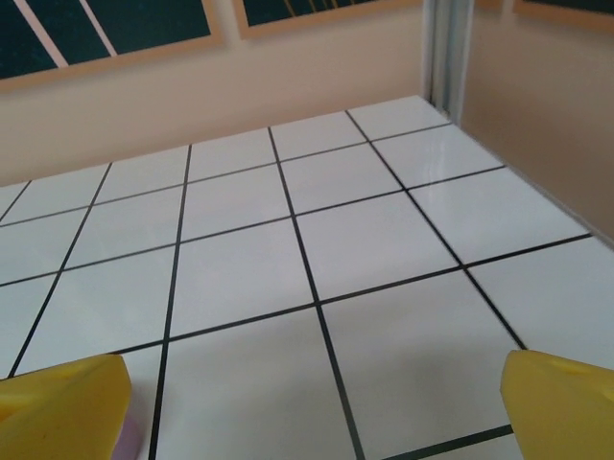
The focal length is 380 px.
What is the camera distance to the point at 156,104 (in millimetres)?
451

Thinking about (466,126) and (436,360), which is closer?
(436,360)

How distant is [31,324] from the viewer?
10.62 inches

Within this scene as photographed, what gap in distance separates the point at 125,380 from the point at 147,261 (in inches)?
9.07

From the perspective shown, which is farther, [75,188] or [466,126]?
[466,126]

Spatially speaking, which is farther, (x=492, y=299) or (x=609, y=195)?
(x=609, y=195)

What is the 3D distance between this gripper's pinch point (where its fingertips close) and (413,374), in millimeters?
125

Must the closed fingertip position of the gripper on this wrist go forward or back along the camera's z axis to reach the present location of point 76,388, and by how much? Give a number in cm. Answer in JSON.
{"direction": "back", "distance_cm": 1.9}

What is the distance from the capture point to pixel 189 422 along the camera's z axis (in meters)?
0.197

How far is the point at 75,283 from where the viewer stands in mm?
298

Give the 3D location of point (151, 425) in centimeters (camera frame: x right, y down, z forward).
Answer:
(-8.2, 10.1, 19.8)

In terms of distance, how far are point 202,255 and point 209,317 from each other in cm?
6.6

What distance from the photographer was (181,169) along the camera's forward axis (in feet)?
1.385

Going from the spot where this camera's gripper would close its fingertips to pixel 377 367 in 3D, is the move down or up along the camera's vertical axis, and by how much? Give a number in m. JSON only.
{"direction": "down", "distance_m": 0.038}

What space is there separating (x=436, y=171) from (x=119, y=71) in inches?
14.21

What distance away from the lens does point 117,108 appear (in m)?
0.444

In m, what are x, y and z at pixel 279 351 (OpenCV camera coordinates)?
(-0.016, 0.069, 0.222)

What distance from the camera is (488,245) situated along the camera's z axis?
10.31 inches

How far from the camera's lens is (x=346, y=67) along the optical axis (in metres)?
0.470

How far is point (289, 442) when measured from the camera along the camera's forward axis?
182 mm

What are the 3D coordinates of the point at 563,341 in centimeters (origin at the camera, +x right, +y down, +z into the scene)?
(13.7, 5.7, 19.9)

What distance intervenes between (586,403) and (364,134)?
1.259ft

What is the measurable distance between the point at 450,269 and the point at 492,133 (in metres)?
0.254

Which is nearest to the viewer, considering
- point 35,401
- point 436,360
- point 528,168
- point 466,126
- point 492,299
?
point 35,401

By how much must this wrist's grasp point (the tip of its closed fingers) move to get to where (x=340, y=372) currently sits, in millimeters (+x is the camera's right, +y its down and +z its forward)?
(16, 41, 113)

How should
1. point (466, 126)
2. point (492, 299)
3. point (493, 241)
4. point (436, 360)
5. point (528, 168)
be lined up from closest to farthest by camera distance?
point (436, 360) → point (492, 299) → point (493, 241) → point (528, 168) → point (466, 126)

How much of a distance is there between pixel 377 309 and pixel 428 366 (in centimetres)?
4.7
